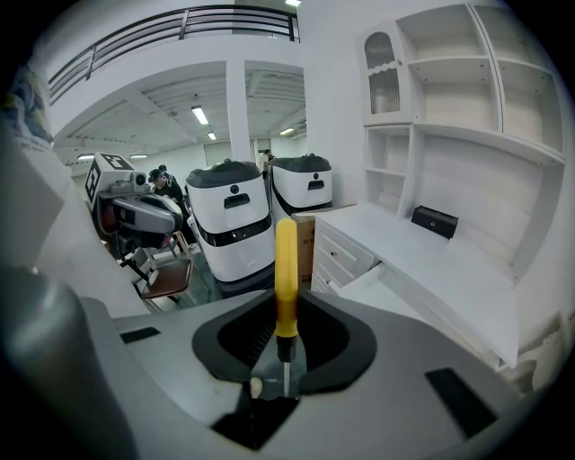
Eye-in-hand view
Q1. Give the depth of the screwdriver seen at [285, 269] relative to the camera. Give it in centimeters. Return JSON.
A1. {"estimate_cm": 10.0}

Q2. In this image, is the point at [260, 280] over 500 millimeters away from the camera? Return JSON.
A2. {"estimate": true}

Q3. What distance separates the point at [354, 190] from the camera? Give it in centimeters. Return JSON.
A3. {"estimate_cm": 112.0}

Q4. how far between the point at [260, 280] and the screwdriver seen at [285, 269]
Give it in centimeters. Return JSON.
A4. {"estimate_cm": 105.9}

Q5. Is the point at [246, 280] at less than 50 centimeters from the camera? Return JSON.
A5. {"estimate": false}

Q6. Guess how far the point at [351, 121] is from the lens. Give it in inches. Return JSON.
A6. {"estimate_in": 35.8}

